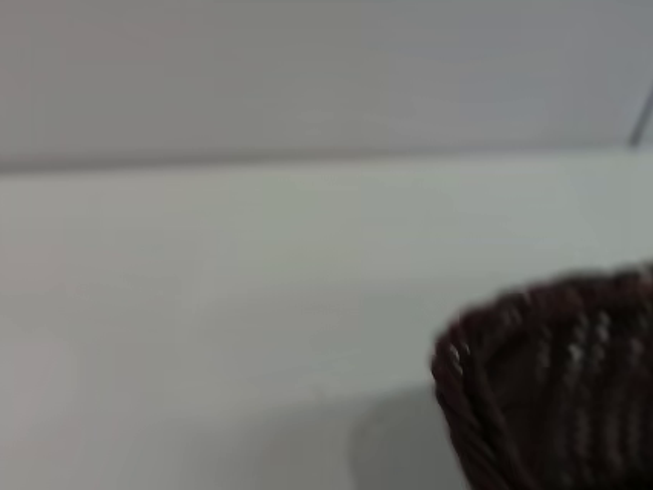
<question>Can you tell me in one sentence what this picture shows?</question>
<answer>A dark brown woven basket sits partly in view at the lower right on a pale surface, with a plain grey background behind it.</answer>
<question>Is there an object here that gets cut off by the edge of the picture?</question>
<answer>Yes, at the lower right.</answer>
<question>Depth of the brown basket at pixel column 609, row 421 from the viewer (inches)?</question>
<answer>16.0 inches</answer>
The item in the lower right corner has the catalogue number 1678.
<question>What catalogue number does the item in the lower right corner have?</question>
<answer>1678</answer>
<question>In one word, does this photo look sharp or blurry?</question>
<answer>Blurry</answer>
